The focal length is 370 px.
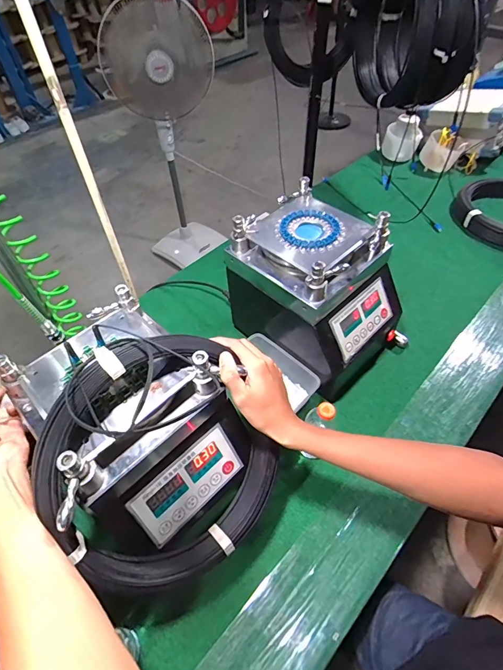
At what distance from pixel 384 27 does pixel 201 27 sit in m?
0.861

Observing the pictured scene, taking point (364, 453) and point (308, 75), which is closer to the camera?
point (364, 453)

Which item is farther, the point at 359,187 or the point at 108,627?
the point at 359,187

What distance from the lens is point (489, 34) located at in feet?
5.331

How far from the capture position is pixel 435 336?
84.0cm

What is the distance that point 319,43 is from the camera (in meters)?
0.940

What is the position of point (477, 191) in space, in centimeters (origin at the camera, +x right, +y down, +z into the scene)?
(69.8, -44.5, 114.0)

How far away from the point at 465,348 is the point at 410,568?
0.828m

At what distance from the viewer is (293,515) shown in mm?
609

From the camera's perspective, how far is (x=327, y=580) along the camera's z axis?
0.558 metres

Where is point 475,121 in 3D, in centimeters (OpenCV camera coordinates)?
(71.1, -67.7, 116.2)

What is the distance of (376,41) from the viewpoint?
3.489 ft

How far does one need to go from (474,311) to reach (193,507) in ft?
2.506

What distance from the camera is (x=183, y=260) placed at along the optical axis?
2.168 m

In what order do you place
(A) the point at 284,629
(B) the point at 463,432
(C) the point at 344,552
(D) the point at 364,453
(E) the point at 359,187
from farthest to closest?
1. (E) the point at 359,187
2. (B) the point at 463,432
3. (C) the point at 344,552
4. (A) the point at 284,629
5. (D) the point at 364,453

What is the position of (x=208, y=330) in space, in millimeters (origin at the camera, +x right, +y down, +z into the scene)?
(-99, -11, 853)

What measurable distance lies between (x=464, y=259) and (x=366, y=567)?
79.3 centimetres

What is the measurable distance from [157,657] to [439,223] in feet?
3.844

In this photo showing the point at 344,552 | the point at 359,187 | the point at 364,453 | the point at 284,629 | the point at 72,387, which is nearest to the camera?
the point at 72,387

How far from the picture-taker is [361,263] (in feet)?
2.125

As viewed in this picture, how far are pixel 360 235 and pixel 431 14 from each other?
0.593 metres

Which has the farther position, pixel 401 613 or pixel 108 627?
pixel 401 613

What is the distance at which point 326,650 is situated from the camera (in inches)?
20.38
